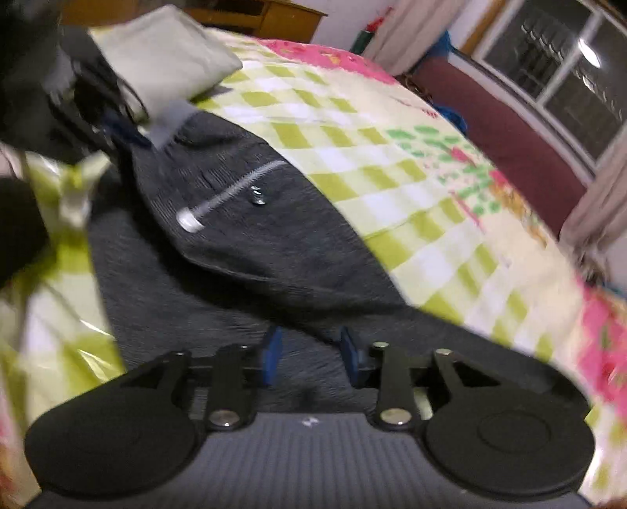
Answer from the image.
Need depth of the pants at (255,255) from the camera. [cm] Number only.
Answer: 21.3
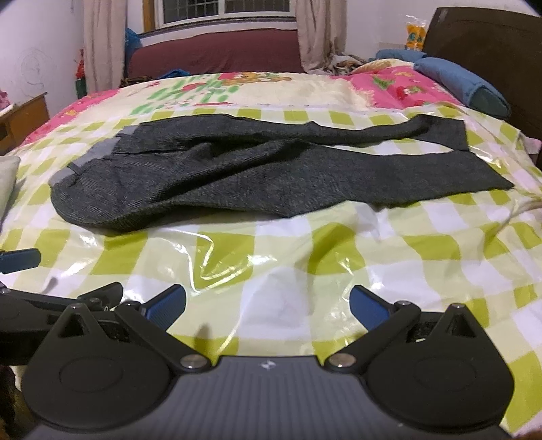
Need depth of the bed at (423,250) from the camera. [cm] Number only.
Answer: 21.1
